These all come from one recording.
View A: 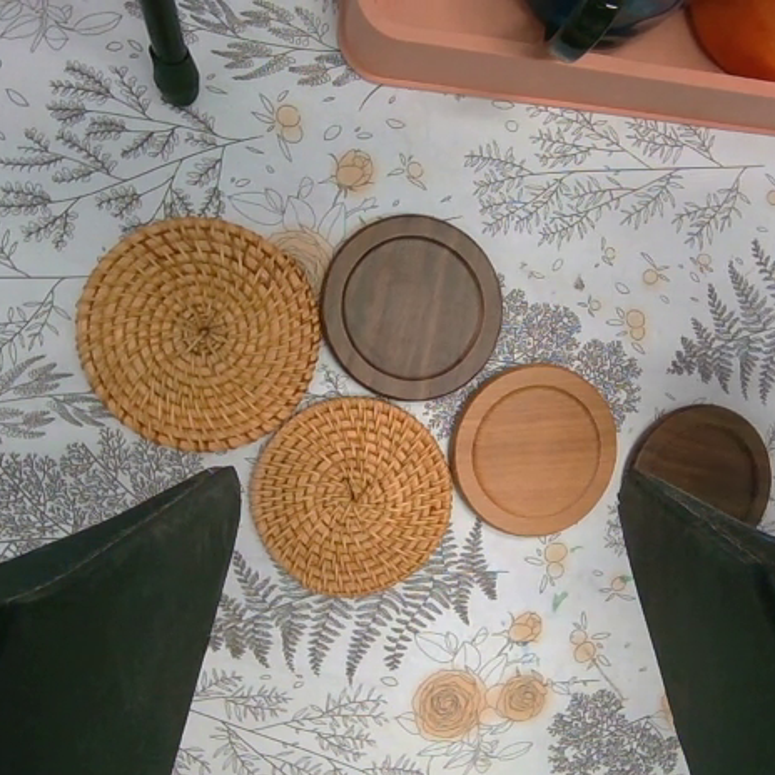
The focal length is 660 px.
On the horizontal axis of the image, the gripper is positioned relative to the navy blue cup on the left.
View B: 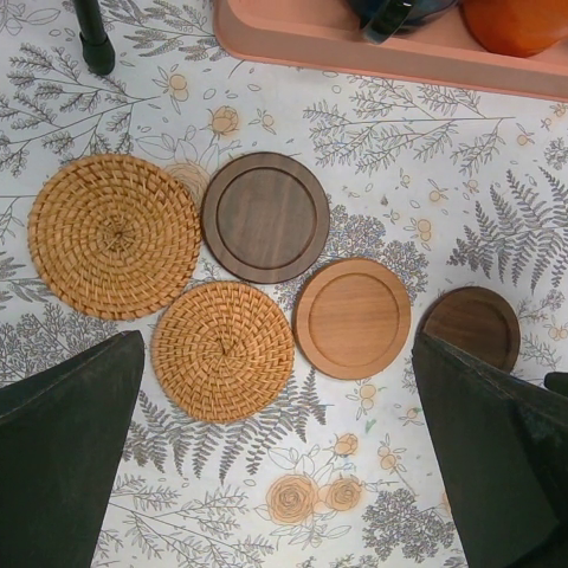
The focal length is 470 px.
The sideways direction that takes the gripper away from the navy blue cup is left.
